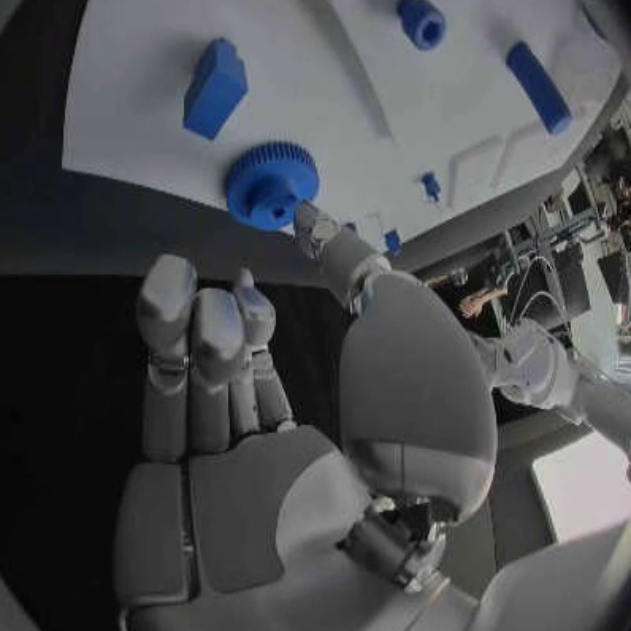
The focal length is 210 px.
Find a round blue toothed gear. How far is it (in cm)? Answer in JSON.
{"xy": [263, 186], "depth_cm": 11.0}
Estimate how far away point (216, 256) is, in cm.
21.2
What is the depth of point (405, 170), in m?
0.151
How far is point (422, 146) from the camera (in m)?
0.126
